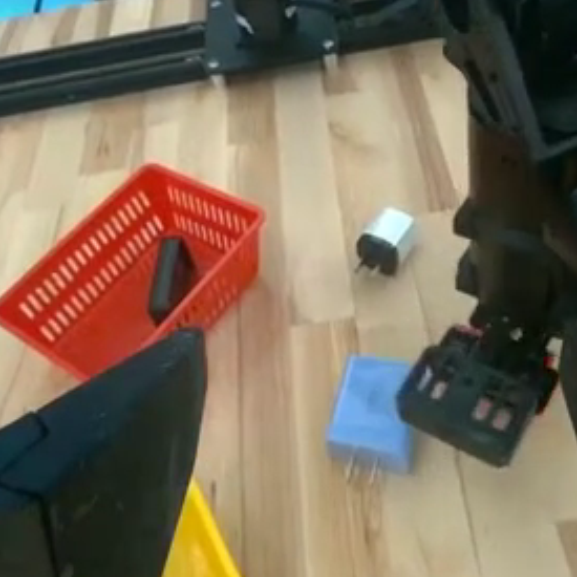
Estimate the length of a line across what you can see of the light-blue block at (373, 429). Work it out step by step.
Physical size: about 6.0 cm
Edges: (366, 467), (387, 360)
Size in the image = sqrt((387 - 366)^2 + (467 - 360)^2) = 109 px
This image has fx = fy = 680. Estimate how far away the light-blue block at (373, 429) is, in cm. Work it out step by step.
Distance from the camera = focal length * physical size / size in the image = 680 * 6.0 / 109 = 37.4 cm
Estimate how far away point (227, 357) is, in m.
0.442
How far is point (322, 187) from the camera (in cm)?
53.2
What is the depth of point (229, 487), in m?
0.385
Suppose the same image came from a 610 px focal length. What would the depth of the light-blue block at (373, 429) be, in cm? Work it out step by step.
Distance from the camera = focal length * physical size / size in the image = 610 * 6.0 / 109 = 33.6 cm
